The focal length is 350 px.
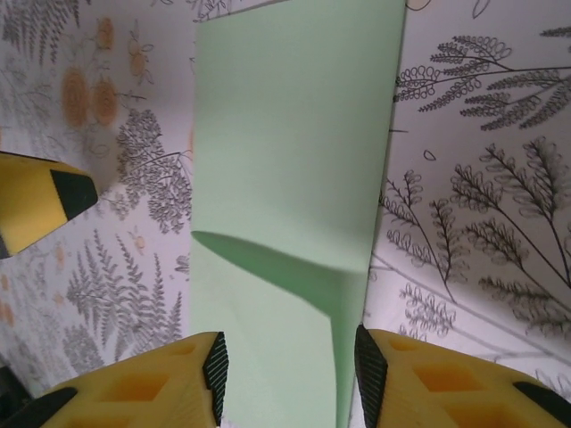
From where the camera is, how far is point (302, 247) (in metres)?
0.142

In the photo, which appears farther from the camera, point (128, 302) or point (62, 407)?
point (128, 302)

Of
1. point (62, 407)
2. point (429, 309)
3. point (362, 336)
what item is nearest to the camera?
point (62, 407)

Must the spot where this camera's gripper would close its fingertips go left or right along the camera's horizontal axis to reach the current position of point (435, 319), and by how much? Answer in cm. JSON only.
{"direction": "right", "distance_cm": 4.7}

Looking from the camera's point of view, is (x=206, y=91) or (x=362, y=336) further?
(x=206, y=91)

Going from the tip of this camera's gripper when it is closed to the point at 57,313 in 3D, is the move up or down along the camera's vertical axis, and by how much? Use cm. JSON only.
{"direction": "down", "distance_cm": 5.4}

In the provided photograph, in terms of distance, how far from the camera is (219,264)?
0.173 metres

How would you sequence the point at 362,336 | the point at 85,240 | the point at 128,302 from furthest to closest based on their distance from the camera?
the point at 85,240, the point at 128,302, the point at 362,336

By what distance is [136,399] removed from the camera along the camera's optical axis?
0.071 m

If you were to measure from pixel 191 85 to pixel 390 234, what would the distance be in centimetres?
11.8

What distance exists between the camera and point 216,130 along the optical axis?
16.2 cm

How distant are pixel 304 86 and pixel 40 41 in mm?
244

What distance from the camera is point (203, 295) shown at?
0.600 ft

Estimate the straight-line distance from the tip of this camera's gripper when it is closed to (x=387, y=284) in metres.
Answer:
0.046

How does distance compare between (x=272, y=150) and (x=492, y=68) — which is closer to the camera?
(x=492, y=68)

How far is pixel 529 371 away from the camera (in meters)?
0.100

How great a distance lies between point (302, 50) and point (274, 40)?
15mm

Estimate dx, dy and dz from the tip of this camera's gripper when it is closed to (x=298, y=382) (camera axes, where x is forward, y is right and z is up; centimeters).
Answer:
(5.9, 0.3, -3.9)

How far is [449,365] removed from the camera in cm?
7.0

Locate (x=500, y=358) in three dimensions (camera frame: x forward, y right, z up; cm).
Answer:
(10.4, 6.4, -4.4)

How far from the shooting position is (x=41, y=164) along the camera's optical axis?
186mm

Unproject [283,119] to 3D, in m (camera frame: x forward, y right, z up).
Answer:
(0.139, -0.002, 0.037)

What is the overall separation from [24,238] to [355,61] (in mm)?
193

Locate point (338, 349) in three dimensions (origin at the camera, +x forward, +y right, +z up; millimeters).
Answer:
(138, 20, -54)

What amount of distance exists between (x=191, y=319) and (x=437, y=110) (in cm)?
16.0

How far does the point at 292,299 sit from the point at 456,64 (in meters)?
0.104

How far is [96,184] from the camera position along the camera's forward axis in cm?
23.6
